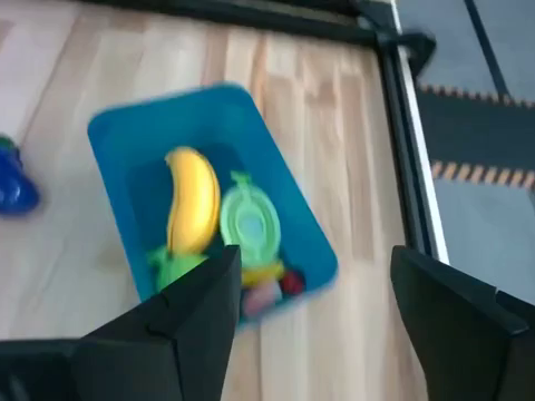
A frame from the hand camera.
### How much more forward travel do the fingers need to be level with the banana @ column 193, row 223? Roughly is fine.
About 16 centimeters, forward only.

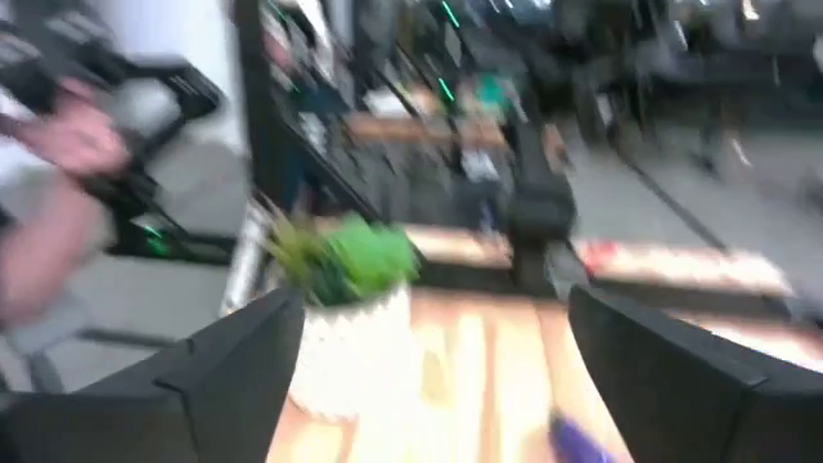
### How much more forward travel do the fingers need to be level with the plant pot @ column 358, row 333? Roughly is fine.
About 20 centimeters, forward only.

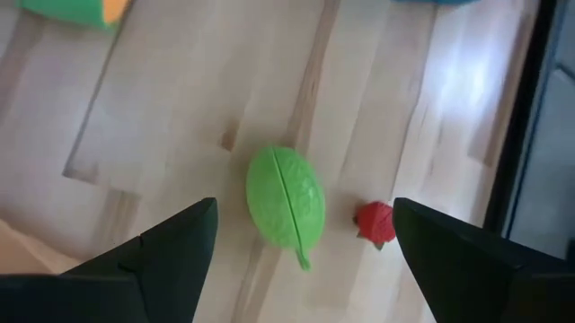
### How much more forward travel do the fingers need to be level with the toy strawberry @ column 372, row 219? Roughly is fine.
About 9 centimeters, forward only.

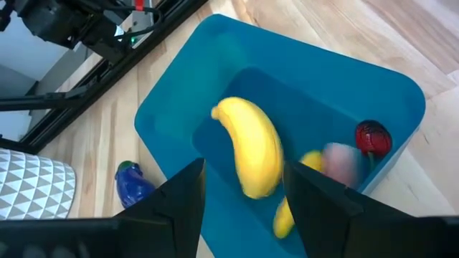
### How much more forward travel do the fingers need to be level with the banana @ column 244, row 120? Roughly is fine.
About 8 centimeters, forward only.

